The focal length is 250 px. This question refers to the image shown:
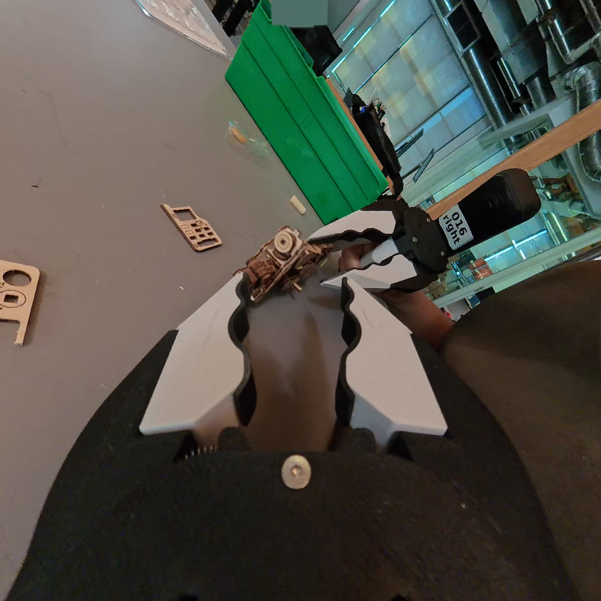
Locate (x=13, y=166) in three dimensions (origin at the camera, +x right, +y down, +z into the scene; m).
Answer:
(-0.130, -0.061, 0.114)

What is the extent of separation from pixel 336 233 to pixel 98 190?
16.0cm

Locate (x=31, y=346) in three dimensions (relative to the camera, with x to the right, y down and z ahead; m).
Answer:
(-0.098, 0.017, 0.092)

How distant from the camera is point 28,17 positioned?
15.8 cm

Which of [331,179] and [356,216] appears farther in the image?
[331,179]

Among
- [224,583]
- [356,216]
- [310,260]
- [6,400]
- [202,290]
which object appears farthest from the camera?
[356,216]

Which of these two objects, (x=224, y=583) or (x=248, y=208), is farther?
(x=248, y=208)

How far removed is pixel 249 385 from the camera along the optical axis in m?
0.072

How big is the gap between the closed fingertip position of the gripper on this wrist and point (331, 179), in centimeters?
28.0

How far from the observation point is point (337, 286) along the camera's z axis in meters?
0.209

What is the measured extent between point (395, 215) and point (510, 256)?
5.951m

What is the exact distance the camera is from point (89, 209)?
132mm

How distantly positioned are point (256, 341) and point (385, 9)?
7.333 meters

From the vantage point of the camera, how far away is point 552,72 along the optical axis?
9.730 ft

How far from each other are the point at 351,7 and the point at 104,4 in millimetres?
5955

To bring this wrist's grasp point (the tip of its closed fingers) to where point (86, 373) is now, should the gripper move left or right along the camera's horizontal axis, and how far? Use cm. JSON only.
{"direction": "left", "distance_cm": 8.5}

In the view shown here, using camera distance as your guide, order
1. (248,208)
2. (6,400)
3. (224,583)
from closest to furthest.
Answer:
1. (224,583)
2. (6,400)
3. (248,208)

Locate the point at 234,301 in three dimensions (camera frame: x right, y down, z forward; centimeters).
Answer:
(-2.8, 0.1, 10.7)

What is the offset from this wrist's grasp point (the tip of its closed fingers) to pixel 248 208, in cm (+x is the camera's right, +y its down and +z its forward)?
(-5.3, -7.8, 10.2)

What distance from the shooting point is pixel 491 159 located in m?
4.591

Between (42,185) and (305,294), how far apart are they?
0.197 m

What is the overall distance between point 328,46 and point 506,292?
124.46 inches

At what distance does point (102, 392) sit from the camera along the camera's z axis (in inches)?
4.00

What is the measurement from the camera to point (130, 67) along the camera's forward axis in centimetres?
21.4

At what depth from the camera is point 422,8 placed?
4.628 m

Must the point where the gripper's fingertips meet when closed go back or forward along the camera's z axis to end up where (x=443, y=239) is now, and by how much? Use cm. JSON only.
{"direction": "forward", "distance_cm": 12.2}

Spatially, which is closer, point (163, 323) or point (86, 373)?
point (86, 373)
